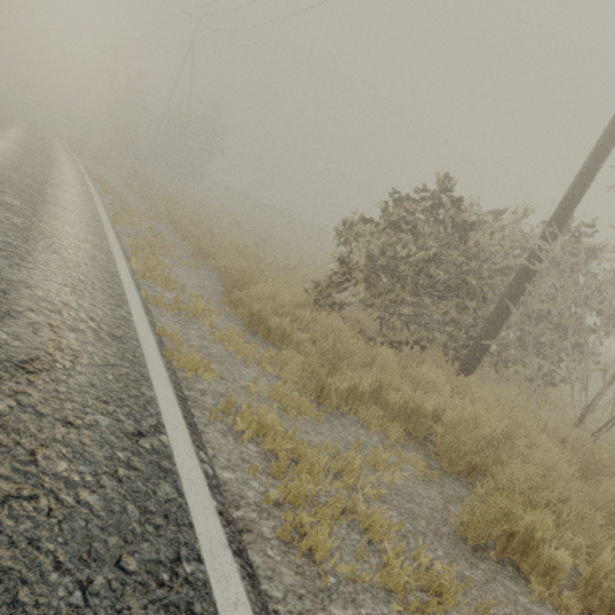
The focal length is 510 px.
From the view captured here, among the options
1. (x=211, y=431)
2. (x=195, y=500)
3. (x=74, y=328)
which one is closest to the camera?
(x=195, y=500)

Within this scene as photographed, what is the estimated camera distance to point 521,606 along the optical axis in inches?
126

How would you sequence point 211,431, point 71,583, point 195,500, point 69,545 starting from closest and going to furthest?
point 71,583
point 69,545
point 195,500
point 211,431

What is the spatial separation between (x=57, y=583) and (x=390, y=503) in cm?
273

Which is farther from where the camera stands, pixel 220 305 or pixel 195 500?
pixel 220 305

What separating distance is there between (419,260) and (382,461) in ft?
15.4

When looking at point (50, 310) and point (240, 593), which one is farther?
point (50, 310)

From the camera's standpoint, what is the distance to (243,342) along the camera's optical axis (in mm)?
6225

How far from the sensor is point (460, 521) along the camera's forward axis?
144 inches

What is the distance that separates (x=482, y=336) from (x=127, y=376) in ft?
23.1

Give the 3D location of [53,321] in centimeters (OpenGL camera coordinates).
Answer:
(-199, -12, -386)

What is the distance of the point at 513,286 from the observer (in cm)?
907

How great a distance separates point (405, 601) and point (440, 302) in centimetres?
752

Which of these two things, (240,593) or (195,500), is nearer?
(240,593)

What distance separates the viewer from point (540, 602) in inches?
132

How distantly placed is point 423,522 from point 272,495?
1385mm

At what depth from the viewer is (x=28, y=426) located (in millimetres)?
2403

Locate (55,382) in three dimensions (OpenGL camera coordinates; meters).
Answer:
(-1.54, -0.46, -2.96)

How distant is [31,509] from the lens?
1.88 meters

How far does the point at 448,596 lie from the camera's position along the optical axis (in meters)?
2.81

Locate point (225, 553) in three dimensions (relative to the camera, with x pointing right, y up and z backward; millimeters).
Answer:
(-381, -1143, -2225)

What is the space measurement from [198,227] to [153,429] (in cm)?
1065

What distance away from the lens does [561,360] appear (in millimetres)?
10300
